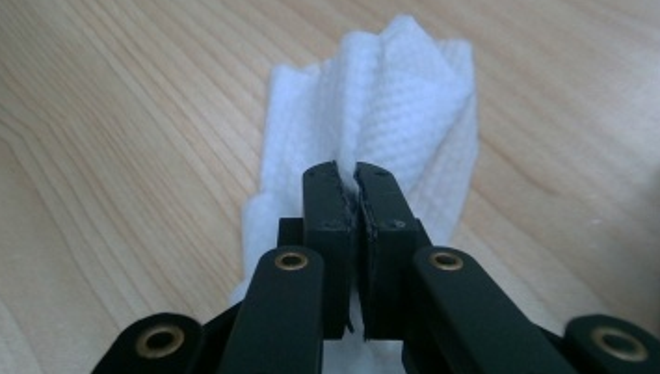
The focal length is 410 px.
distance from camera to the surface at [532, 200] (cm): 12.4
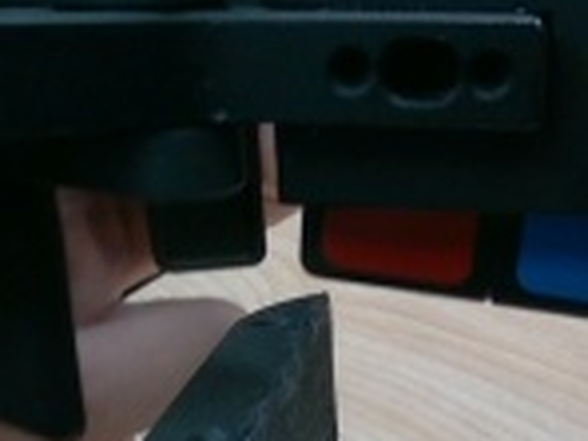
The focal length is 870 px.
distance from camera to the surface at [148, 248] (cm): 13.4
